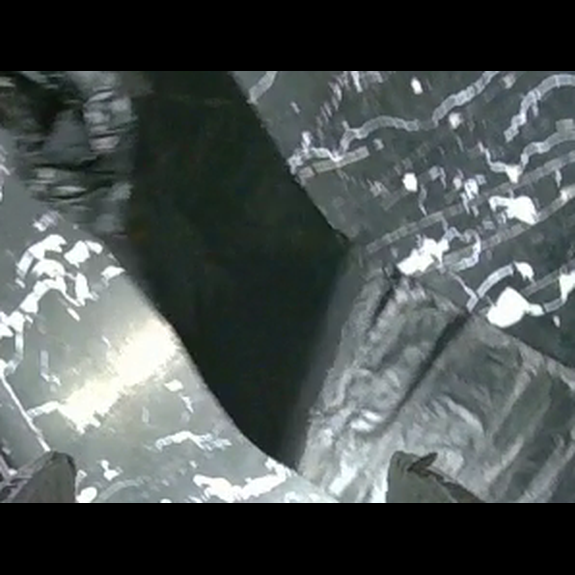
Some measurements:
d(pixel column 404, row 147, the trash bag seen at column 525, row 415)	14.7 cm
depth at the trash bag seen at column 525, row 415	36.6 cm
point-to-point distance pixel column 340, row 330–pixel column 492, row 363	7.6 cm
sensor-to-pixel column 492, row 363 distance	37.3 cm
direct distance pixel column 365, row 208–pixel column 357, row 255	2.4 cm
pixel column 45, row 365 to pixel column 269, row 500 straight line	15.9 cm
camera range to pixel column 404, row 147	39.9 cm
